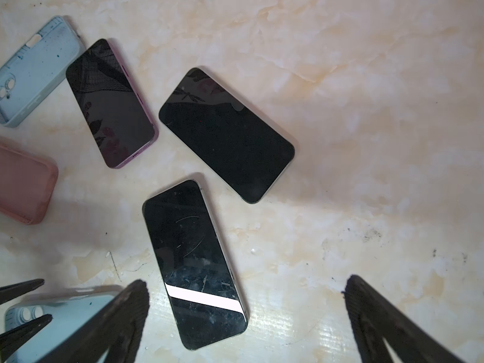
With the pink case @ (x=9, y=179) as reference, answer right or left: where is the phone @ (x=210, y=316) in the image? right
Will moving the gripper forward by 4 inches undershoot the pink case @ (x=9, y=179) at the fingertips? (yes/no) Yes
Taking the phone as reference, does the blue case @ (x=31, y=74) lie to the right or left of it in the picture? left
Which way, up or down in the image, would the blue case @ (x=31, y=74) have to slide to end up at the pink case @ (x=9, y=179)? down
